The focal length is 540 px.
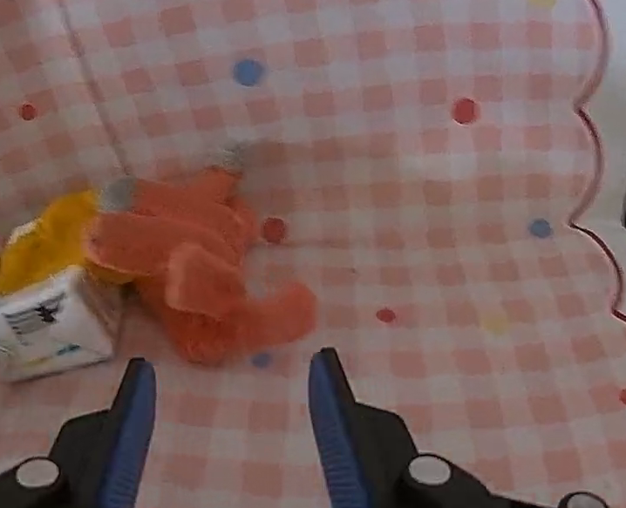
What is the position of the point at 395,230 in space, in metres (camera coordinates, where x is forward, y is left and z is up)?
(0.303, -0.047, 0.013)

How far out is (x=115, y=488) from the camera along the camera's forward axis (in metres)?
0.07

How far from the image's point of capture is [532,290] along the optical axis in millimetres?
264

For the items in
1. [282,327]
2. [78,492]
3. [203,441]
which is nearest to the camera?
[78,492]

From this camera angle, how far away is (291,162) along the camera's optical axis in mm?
292

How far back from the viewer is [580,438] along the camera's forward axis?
7.74 inches

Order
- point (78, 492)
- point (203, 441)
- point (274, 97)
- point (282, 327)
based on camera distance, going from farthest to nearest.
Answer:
point (274, 97) > point (282, 327) > point (203, 441) > point (78, 492)

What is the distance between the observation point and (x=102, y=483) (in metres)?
0.07

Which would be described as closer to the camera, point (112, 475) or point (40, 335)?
point (112, 475)

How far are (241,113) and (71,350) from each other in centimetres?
14.7

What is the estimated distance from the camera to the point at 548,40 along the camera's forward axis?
244 millimetres

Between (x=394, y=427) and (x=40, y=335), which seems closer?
(x=394, y=427)

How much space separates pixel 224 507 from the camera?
181 millimetres

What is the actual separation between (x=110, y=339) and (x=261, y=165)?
0.13 meters

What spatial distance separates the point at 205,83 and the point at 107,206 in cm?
8.5

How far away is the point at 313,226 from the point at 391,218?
45 millimetres

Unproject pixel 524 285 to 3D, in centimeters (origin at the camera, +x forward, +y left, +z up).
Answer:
(26.8, -11.2, -1.7)

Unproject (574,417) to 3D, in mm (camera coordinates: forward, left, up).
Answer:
(205, -114, -69)

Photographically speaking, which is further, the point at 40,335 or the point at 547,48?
the point at 547,48

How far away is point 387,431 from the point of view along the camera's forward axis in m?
0.09

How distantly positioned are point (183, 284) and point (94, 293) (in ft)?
0.15

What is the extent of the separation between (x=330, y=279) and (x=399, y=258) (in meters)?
0.04

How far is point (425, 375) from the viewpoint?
23.1 centimetres
